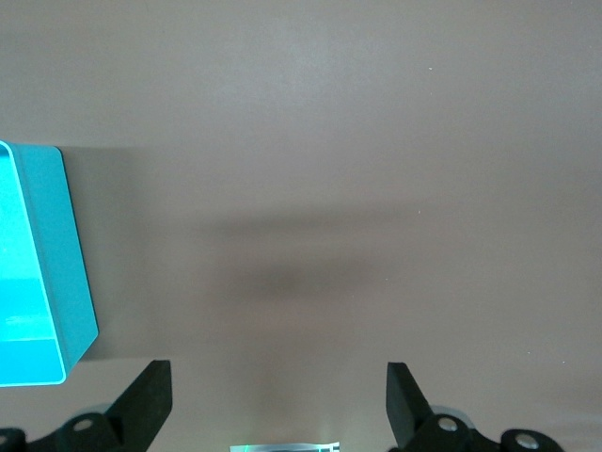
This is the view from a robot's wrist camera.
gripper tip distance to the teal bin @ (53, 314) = 0.44 meters
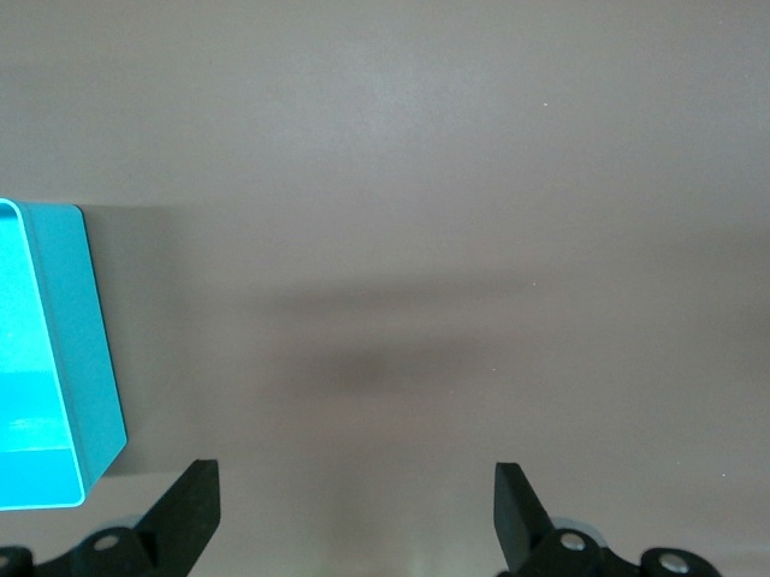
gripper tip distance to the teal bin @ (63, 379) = 0.43 meters
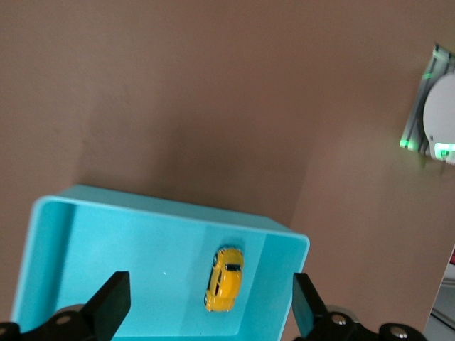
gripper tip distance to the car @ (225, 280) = 0.26 meters
